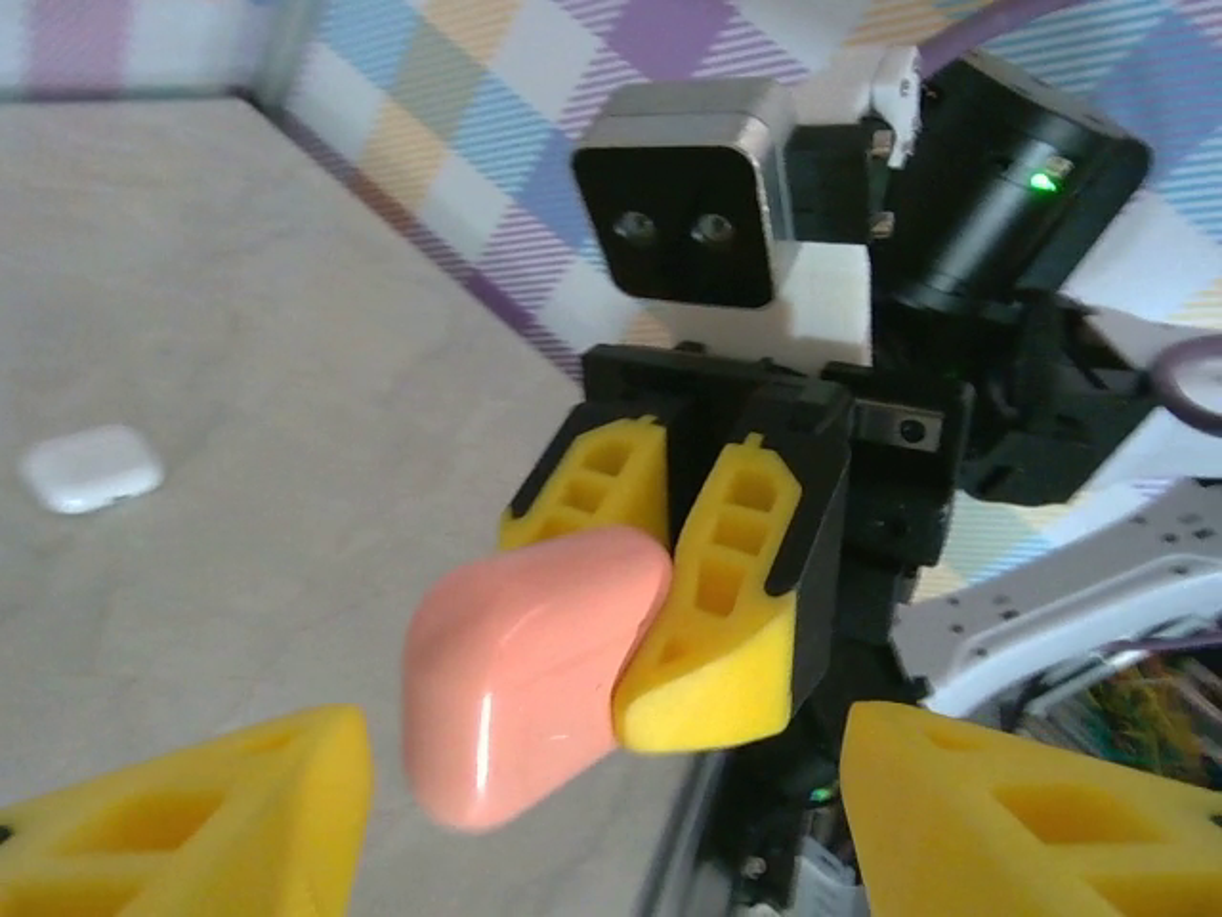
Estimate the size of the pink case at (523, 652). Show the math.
Physical span ~ 4.7 cm
Edges: (465, 830), (561, 539)
Span in pixels = sqrt((561 - 465)**2 + (830 - 539)**2) = 306 px
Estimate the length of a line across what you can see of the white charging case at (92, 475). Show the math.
Physical span ~ 4.4 cm
Edges: (82, 432), (101, 508)
Span in pixels = sqrt((101 - 82)**2 + (508 - 432)**2) = 78 px
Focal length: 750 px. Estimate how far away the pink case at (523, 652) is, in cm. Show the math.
Depth = focal length * physical span / span in pixels = 750 * 4.7 / 306 = 11.5 cm
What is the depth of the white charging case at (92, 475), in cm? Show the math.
Depth = focal length * physical span / span in pixels = 750 * 4.4 / 78 = 42.3 cm
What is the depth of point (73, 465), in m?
0.389
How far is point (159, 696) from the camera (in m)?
0.359
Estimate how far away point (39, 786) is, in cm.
31.1
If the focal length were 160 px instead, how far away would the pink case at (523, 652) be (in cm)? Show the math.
Depth = focal length * physical span / span in pixels = 160 * 4.7 / 306 = 2.5 cm
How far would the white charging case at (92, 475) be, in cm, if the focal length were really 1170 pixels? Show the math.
Depth = focal length * physical span / span in pixels = 1170 * 4.4 / 78 = 66.0 cm
